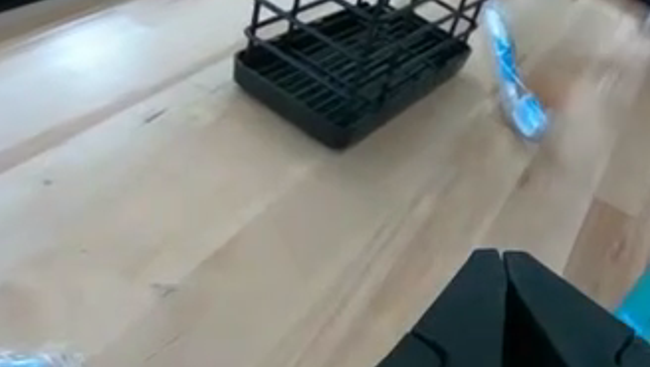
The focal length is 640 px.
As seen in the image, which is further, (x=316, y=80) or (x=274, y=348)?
(x=316, y=80)

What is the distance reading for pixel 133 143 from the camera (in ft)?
0.94

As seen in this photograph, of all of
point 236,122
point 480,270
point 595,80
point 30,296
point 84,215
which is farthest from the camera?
point 595,80

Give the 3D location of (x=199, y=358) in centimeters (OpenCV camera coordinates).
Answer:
(-4.0, 5.8, 22.3)

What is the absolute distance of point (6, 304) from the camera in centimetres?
22.5

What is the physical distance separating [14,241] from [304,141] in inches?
4.91

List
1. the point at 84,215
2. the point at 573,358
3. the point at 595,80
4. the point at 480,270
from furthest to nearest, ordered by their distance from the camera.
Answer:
the point at 595,80 > the point at 84,215 > the point at 480,270 > the point at 573,358

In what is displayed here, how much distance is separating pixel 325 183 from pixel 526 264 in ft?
0.66

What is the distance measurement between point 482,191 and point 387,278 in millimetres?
82

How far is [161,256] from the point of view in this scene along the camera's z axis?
9.80 inches

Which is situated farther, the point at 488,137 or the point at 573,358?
the point at 488,137

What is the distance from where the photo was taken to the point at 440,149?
330 millimetres

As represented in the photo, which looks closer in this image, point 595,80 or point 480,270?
point 480,270

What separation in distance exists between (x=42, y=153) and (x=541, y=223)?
0.723 feet

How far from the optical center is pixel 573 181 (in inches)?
13.21

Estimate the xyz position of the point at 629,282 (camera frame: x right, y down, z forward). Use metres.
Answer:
(0.146, 0.048, 0.289)

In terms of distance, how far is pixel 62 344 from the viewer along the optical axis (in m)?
0.22

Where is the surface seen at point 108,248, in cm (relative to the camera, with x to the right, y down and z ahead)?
(-7.6, 2.3, 24.8)

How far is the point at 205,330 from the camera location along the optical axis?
23.1 cm

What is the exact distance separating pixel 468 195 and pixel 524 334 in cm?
23.4

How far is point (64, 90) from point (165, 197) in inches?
2.97

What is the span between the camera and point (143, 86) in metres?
0.32

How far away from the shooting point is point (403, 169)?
0.31 metres
